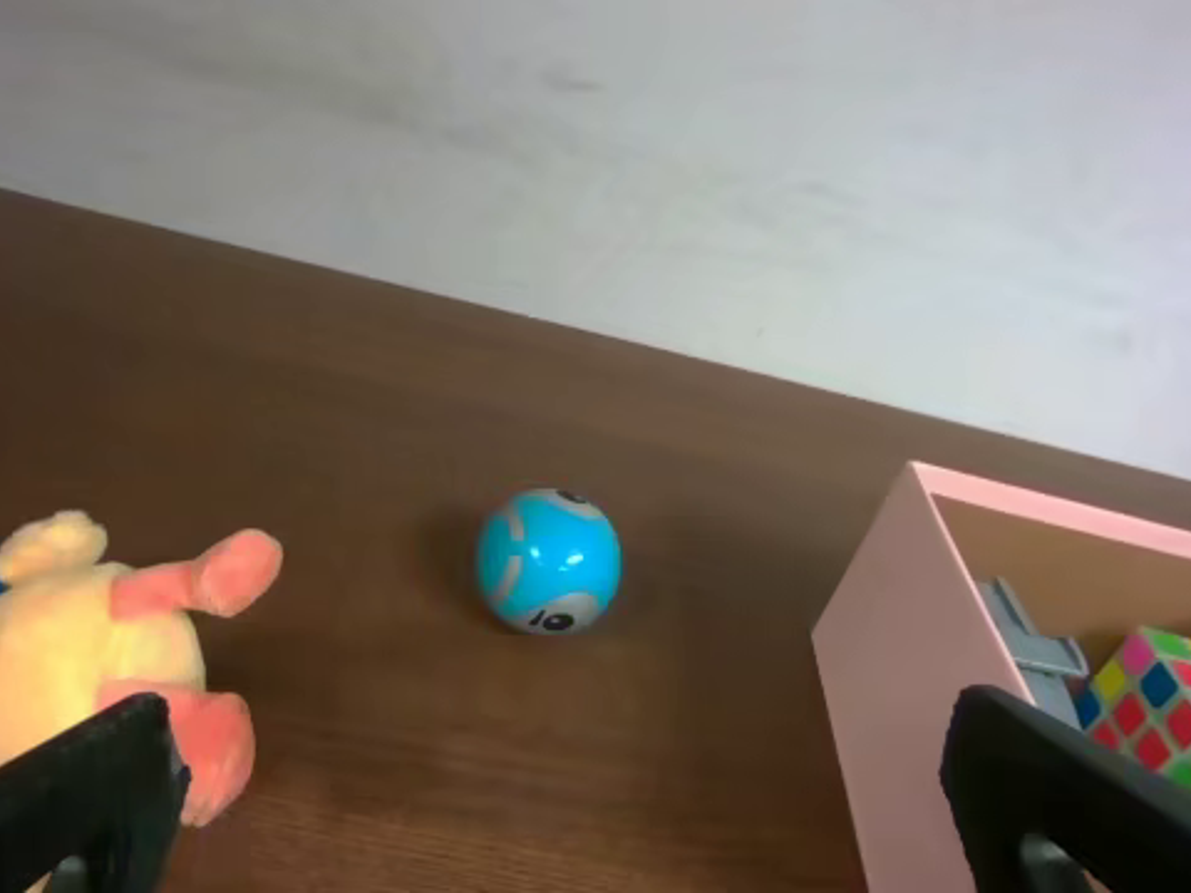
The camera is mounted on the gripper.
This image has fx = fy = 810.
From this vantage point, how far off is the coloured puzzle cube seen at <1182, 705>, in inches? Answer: 12.6
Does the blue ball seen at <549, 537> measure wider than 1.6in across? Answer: Yep.
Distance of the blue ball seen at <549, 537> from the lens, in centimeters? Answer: 31.3
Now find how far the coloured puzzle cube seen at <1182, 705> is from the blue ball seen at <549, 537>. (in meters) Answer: 0.262
